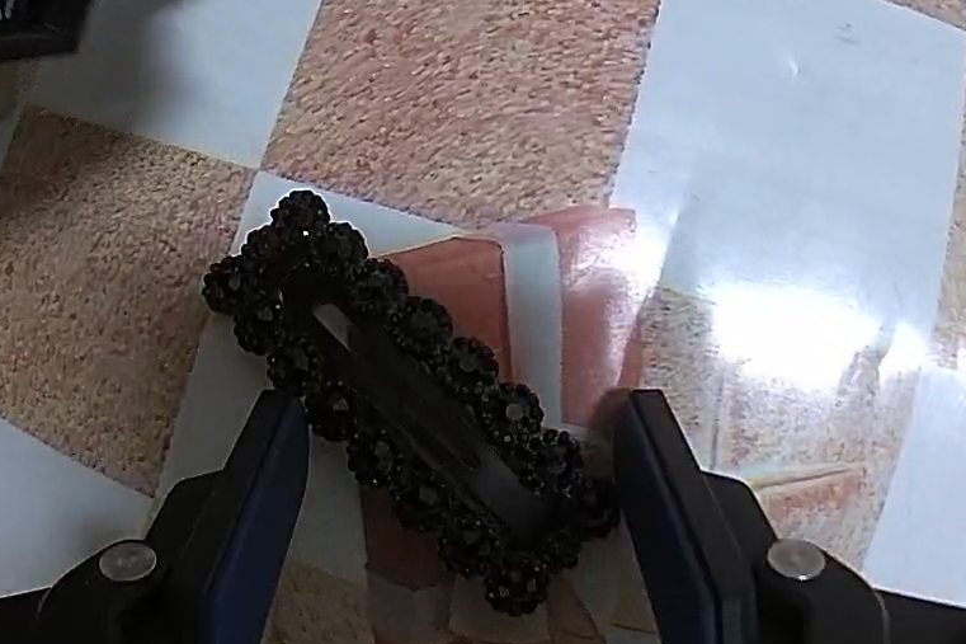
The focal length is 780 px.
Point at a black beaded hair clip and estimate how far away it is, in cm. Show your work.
Position in the image: (453, 441)
Edges: (248, 238), (574, 564)
Size in pixels = sqrt((574 - 248)**2 + (564 - 238)**2) = 461 px
Real size ~ 7.7 cm
Distance from the camera = focal length * real size / size in pixels = 780 * 7.7 / 461 = 13.0 cm
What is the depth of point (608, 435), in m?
0.13
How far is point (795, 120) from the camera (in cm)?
13.2
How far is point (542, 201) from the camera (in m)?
0.14
